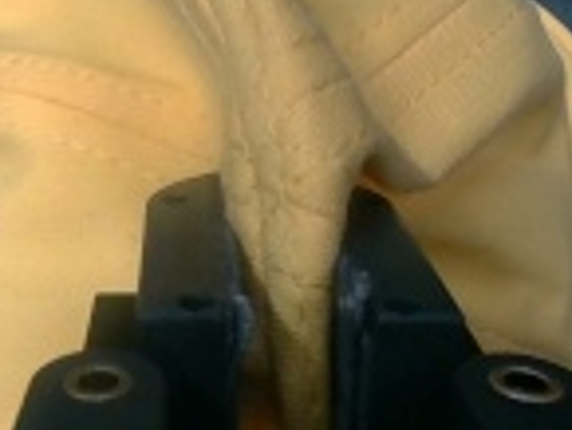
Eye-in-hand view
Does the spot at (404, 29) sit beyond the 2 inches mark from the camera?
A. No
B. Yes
B. Yes
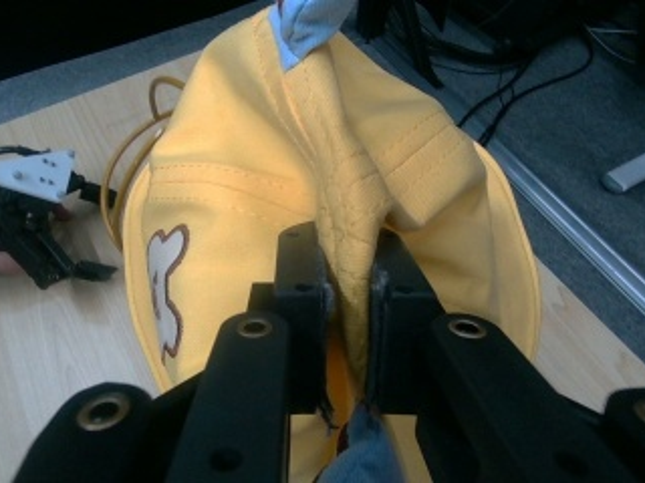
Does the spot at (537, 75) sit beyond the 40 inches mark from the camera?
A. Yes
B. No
A. Yes
